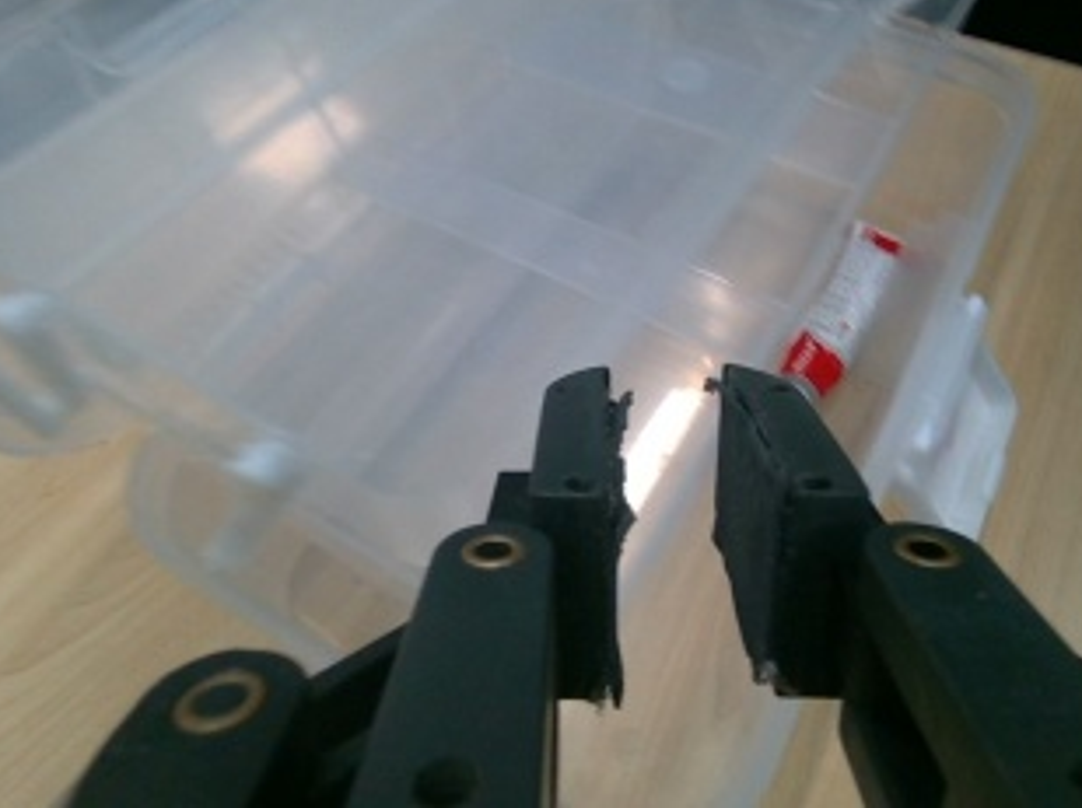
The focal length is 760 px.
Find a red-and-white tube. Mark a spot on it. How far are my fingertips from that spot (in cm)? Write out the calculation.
Where the fingertips would meet: at (653, 439), depth ≈ 11.4 cm
Red-and-white tube: at (828, 341), depth ≈ 32.9 cm
Forward = object depth - fingertip depth = 32.9 - 11.4 = 21.5 cm
Right of the fingertips ≈ 9.4 cm
Down from the fingertips ≈ -2.8 cm
Total distance = √(forward² + right² + down²) = √(21.5² + 9.4² + (-2.8)²) = 23.6 cm
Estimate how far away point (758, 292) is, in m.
0.370
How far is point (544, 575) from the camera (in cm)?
6.8
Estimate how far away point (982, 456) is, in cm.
25.5
